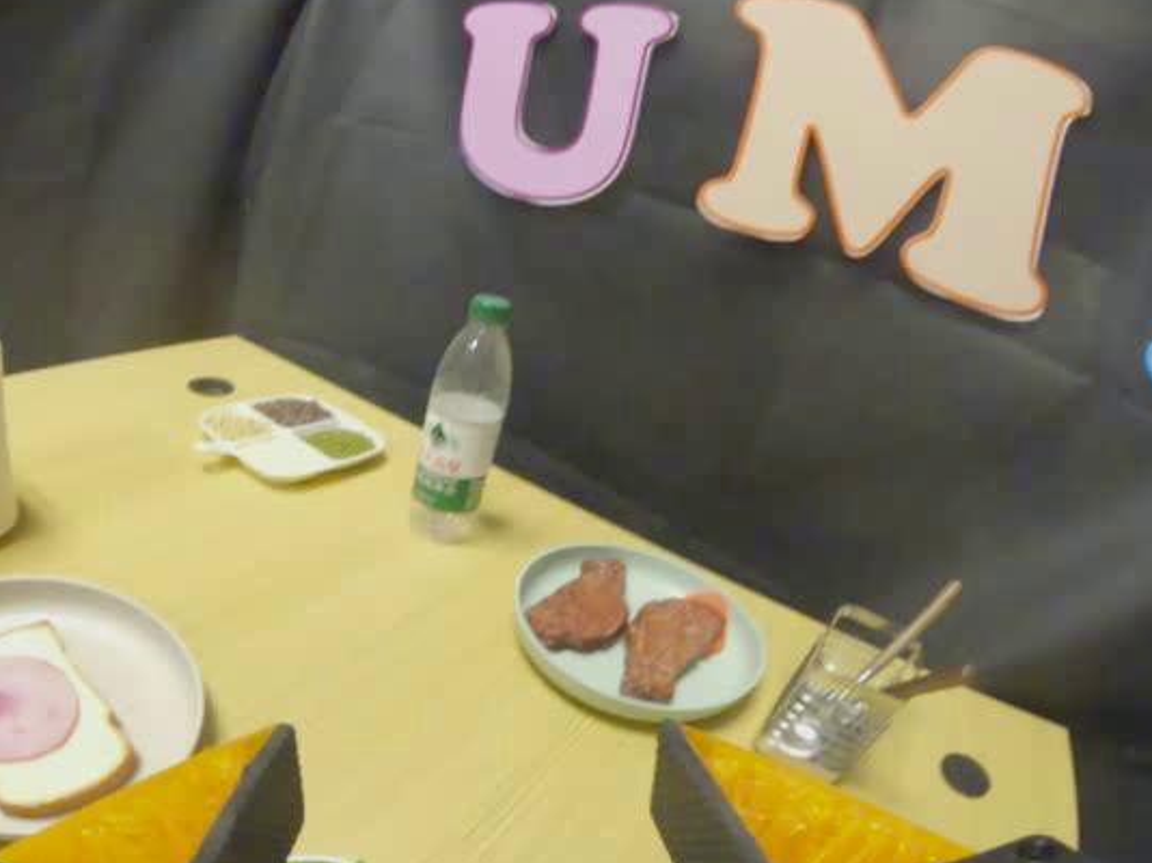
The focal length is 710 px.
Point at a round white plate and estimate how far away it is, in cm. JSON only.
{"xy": [139, 663], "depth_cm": 37.8}
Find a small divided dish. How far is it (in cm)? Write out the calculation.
Position in the image: (288, 436)
Edges: (203, 440), (382, 440)
Span in pixels = 382 − 203 = 179 px
Real span ≈ 18.6 cm
Depth = focal length × real span / span in pixels = 710 × 18.6 / 179 = 73.8 cm
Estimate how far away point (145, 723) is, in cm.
34.1
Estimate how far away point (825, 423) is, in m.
0.664
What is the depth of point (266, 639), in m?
0.452
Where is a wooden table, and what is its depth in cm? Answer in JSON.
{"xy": [395, 613], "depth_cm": 51.0}
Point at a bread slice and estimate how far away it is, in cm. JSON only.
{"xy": [87, 758], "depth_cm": 29.1}
